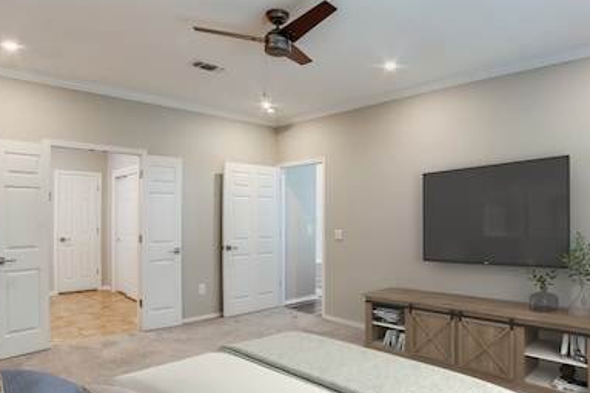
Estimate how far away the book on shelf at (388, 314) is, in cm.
418.4
